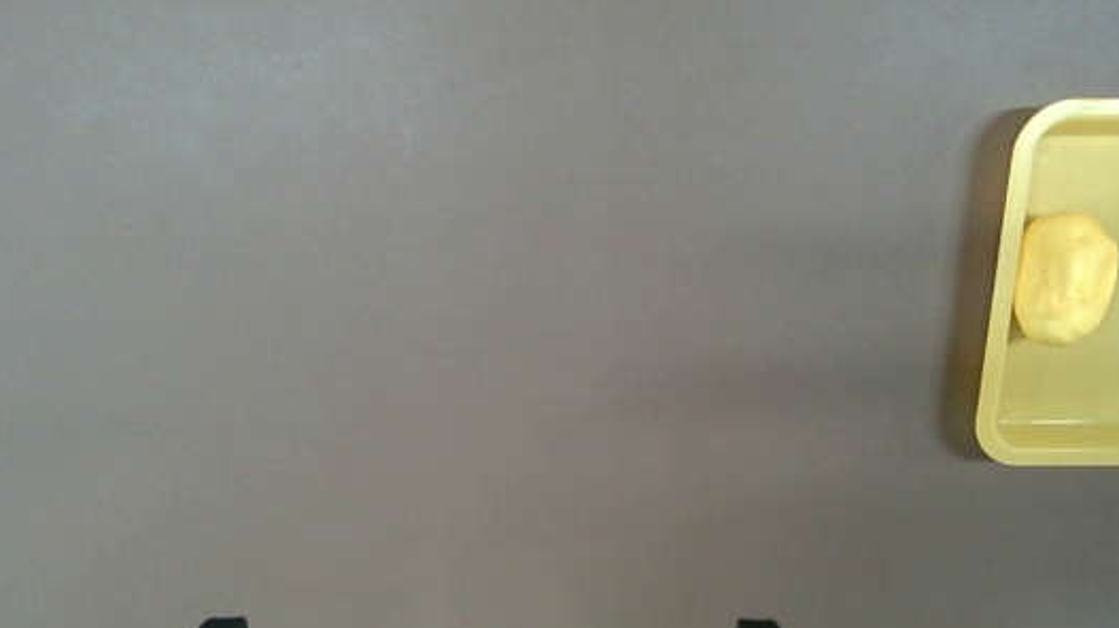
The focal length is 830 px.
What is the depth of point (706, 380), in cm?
62.7
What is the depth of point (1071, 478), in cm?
63.5
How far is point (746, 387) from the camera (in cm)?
62.6
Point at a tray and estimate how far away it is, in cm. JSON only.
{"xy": [1090, 442], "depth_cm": 61.6}
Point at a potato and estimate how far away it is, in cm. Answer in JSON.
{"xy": [1069, 274], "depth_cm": 56.4}
